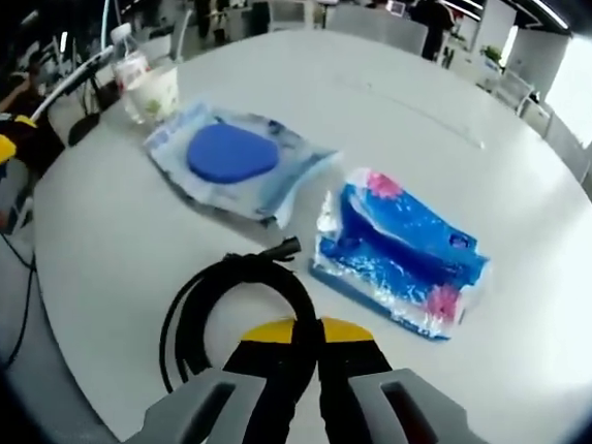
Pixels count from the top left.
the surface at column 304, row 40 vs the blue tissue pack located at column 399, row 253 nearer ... the blue tissue pack located at column 399, row 253
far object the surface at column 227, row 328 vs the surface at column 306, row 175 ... the surface at column 306, row 175
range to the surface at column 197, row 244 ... 6.4 inches
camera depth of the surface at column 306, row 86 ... 12.2 inches
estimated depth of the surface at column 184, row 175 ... 7.5 inches
